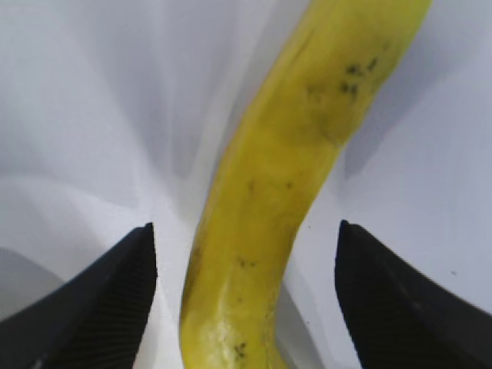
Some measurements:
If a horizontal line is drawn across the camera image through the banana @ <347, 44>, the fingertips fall below it.
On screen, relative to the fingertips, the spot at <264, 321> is lower.
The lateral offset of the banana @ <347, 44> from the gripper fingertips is 1 in to the right.
